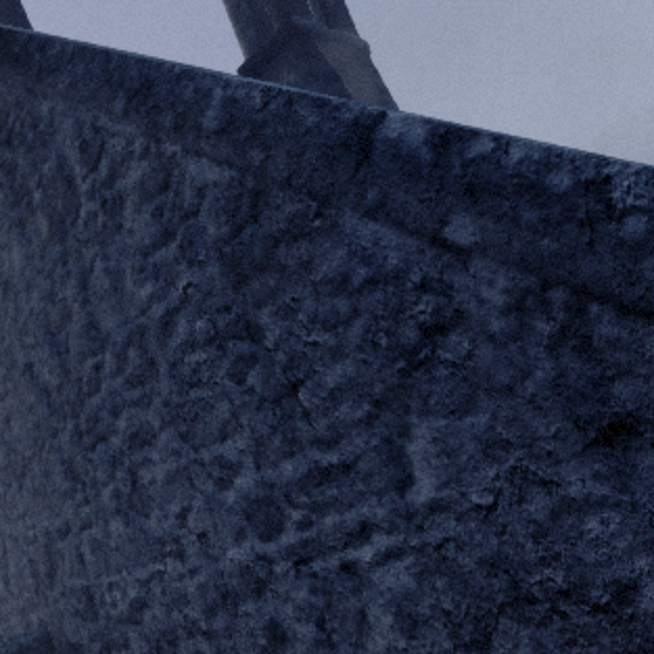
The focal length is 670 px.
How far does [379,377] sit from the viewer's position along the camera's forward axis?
2066mm

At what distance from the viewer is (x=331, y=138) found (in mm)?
2133

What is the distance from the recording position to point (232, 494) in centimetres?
269

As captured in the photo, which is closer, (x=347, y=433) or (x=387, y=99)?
(x=347, y=433)

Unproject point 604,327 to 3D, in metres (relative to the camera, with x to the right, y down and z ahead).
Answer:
(0.65, 0.00, 1.56)

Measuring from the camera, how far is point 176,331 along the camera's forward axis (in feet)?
9.26

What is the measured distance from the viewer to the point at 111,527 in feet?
11.4

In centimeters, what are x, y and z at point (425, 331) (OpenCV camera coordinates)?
(28, 1, 192)

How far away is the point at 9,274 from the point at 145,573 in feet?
6.45

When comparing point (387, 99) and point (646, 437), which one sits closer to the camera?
point (646, 437)

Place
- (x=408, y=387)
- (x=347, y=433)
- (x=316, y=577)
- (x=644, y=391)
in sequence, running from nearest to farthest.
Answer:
(x=644, y=391) < (x=408, y=387) < (x=347, y=433) < (x=316, y=577)

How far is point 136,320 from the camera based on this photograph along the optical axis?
9.97 ft

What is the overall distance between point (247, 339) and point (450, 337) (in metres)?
0.90

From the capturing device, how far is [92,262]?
3257 millimetres

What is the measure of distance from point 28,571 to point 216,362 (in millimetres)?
2743

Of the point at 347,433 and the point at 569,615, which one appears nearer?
the point at 569,615

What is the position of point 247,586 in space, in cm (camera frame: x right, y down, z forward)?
(-32, 103, 272)

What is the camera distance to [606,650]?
168cm

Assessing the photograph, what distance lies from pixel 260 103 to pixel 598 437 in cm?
159

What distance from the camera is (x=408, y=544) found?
2.08 metres

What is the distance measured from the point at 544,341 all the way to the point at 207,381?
1471mm

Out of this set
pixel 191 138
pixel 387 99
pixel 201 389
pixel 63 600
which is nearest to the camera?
pixel 191 138

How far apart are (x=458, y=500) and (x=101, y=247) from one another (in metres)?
2.11
